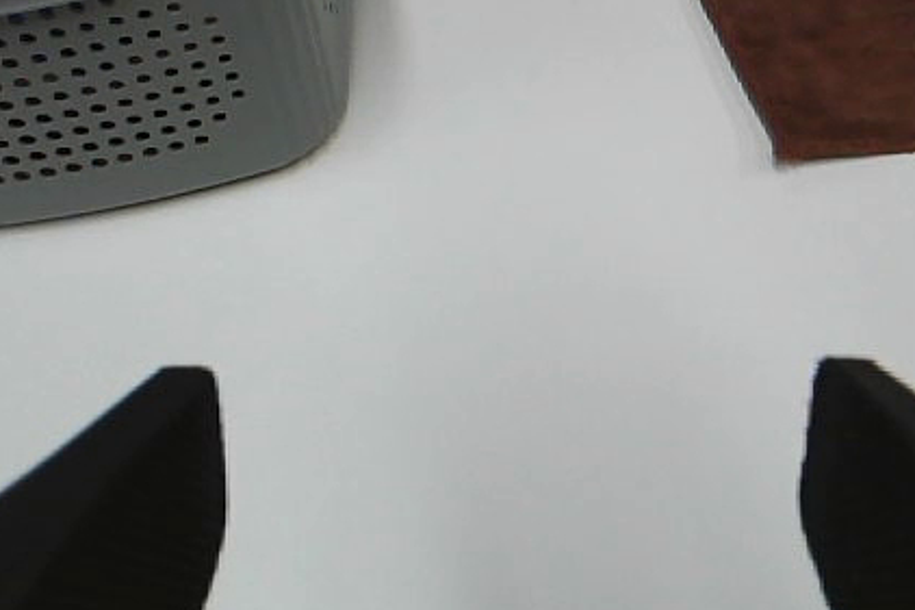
1. After a 700 mm push forward along its pointing axis, is the end effector still shy of the grey perforated basket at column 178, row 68?
(1) Yes
(2) No
2
2. To get my fingers lined up with the grey perforated basket, which way and how far do I move sideways?
(1) left: 122 mm
(2) right: 122 mm
1
